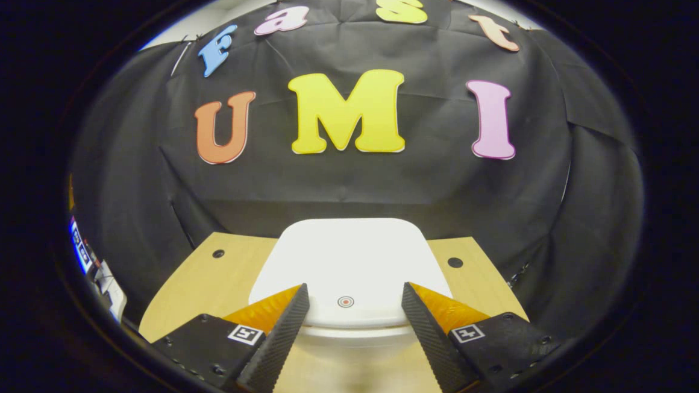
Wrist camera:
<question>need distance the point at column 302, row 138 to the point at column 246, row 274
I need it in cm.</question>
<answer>Looks like 50.8 centimeters.</answer>
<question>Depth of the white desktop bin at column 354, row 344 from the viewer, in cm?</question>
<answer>The depth is 12.5 centimeters.</answer>
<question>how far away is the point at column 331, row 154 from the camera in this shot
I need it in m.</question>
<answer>It's about 0.563 meters away.</answer>
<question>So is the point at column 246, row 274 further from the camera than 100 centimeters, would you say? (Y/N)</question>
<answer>N</answer>
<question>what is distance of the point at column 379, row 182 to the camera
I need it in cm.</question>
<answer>That's 57.3 centimeters.</answer>
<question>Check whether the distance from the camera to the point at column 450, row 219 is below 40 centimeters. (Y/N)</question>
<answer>N</answer>
